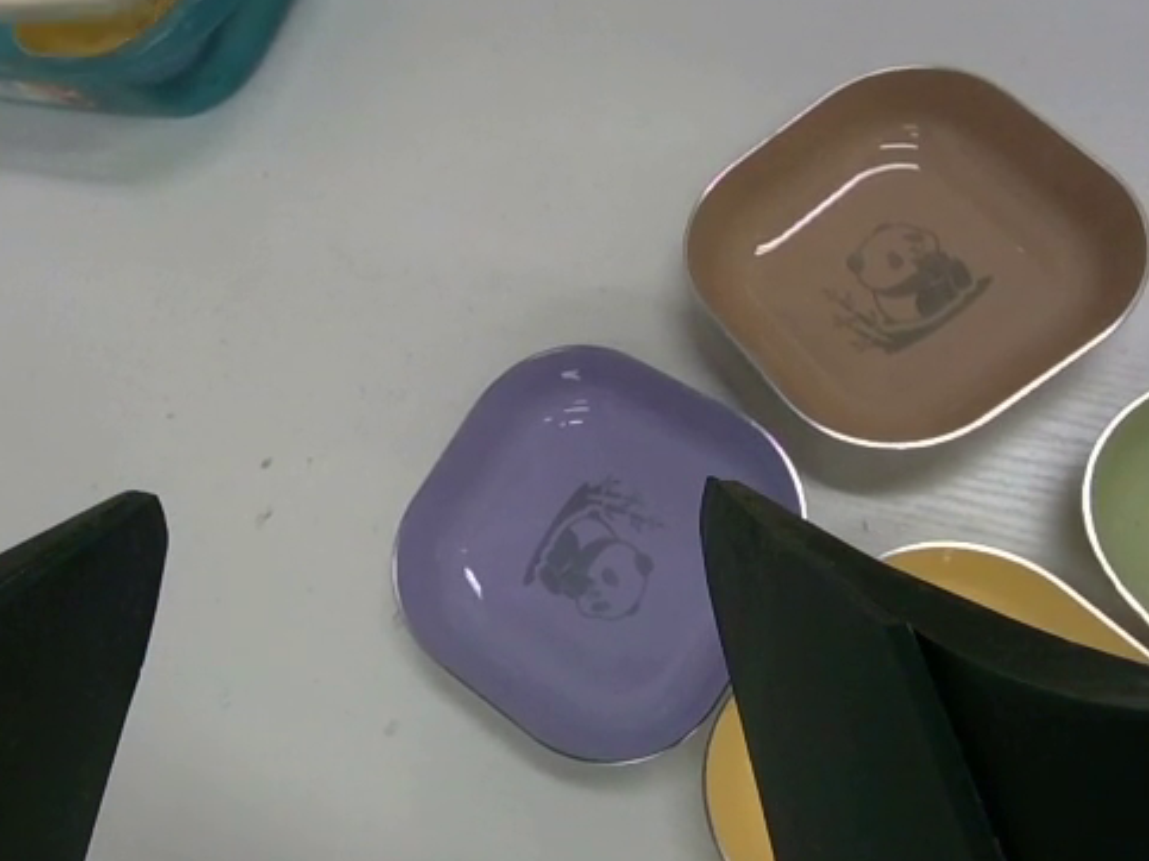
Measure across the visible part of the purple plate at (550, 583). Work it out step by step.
Actual size ≈ 14.6 cm
Edge pixels: (506, 718), (674, 381)
Size in pixels = √((674 − 506)² + (718 − 381)²) = 377 px
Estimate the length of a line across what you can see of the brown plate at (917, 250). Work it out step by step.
Actual size ≈ 14.0 cm
Edge pixels: (760, 368), (1068, 141)
Size in pixels = √((1068 − 760)² + (368 − 141)²) = 383 px
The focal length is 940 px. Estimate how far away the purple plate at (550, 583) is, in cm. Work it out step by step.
Distance from the camera = focal length × actual size ÷ size in pixels = 940 × 14.6 ÷ 377 = 36.4 cm
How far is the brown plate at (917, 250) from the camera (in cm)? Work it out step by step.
Distance from the camera = focal length × actual size ÷ size in pixels = 940 × 14.0 ÷ 383 = 34.4 cm
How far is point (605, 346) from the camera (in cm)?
42.0
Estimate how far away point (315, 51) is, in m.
0.553
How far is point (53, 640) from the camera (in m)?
0.109
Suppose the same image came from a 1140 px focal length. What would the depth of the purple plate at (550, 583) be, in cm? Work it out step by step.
Distance from the camera = focal length × actual size ÷ size in pixels = 1140 × 14.6 ÷ 377 = 44.1 cm
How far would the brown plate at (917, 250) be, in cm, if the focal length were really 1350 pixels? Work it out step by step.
Distance from the camera = focal length × actual size ÷ size in pixels = 1350 × 14.0 ÷ 383 = 49.3 cm
